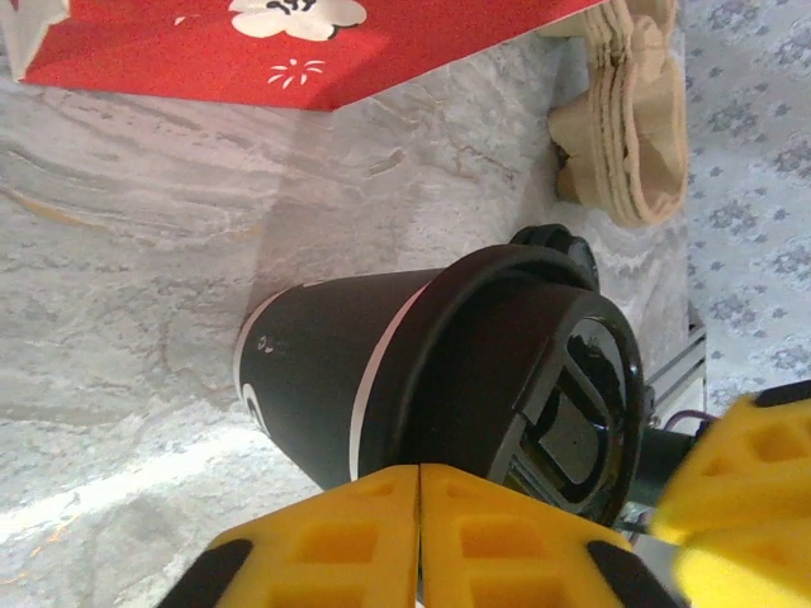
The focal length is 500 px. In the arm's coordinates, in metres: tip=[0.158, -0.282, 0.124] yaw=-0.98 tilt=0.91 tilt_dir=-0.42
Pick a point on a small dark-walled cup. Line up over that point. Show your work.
Small dark-walled cup: pixel (317, 367)
Where the gripper would land: (326, 458)
Error right in the image ≈ 0.006 m
Error up in the image ≈ 0.019 m
Image right, in the arm's axes = (cos(yaw), sin(yaw)) = (cos(-0.98), sin(-0.98)) = (0.557, -0.830)
Image up, in the arm's axes = (-sin(yaw), cos(yaw)) = (0.830, 0.557)
Move = error right × image right + error up × image up = 0.006 × (0.557, -0.830) + 0.019 × (0.830, 0.557) = (0.019, 0.006) m
Goal = tip + move = (0.158, -0.282) + (0.019, 0.006) = (0.177, -0.276) m
Length of the move = √(0.019² + 0.006²) = 0.01992 m
Lined up before the move (within 0.02 m)? 0.01992 < 0.02, so yes
